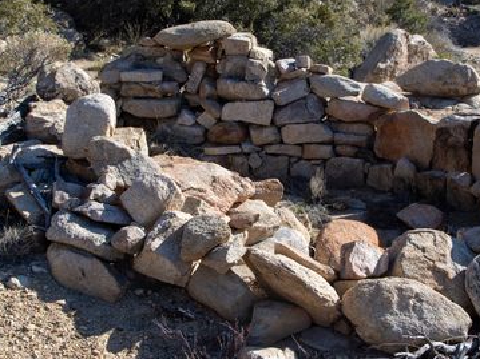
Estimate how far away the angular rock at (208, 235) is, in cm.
476.6
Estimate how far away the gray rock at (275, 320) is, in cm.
462.9
